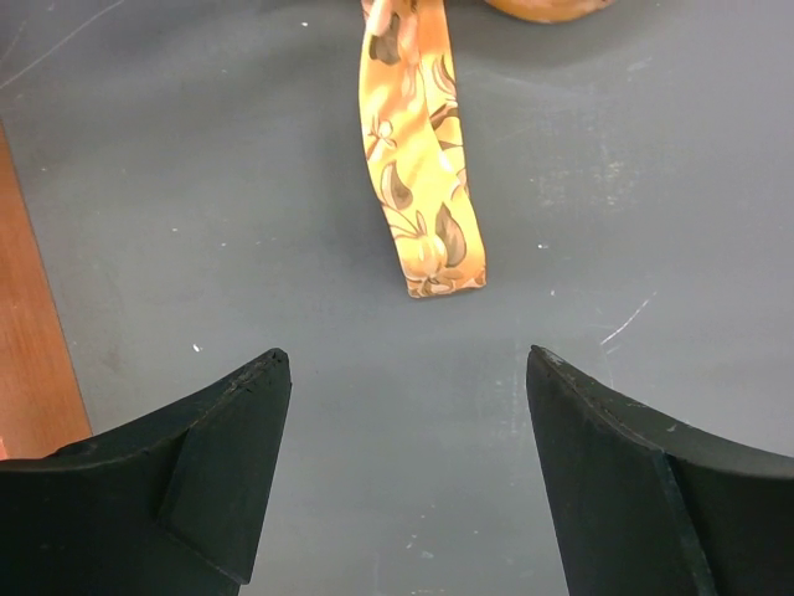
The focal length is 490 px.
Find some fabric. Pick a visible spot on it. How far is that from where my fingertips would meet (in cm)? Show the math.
Where the fingertips would meet: at (406, 361), depth: about 14.9 cm
Fabric: at (412, 133), depth: about 19.3 cm
Ahead = object depth - fingertip depth = 19.3 - 14.9 = 4.4 cm
Right of the fingertips: about 0.3 cm
Down from the fingertips: about -8.5 cm
Distance = sqrt(ahead^2 + right^2 + down^2) = sqrt(4.4^2 + 0.3^2 + (-8.5)^2) = 9.6 cm
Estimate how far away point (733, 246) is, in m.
0.20
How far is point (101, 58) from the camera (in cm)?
23.4
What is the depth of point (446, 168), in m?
0.20
